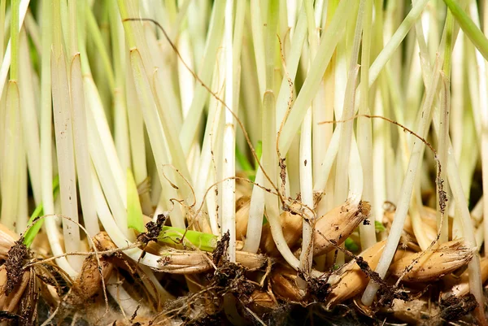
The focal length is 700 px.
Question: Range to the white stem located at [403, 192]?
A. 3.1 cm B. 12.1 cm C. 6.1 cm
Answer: C

